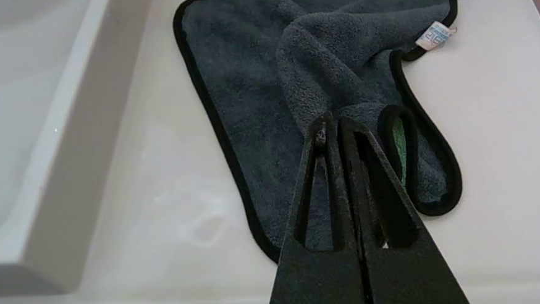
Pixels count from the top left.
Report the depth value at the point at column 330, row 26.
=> 29.7 centimetres
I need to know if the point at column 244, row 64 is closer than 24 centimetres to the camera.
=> Nope
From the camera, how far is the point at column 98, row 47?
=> 30.6 centimetres
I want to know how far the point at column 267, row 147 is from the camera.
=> 29.6 centimetres
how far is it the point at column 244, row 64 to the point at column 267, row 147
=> 7.9 centimetres
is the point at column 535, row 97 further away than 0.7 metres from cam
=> Nope
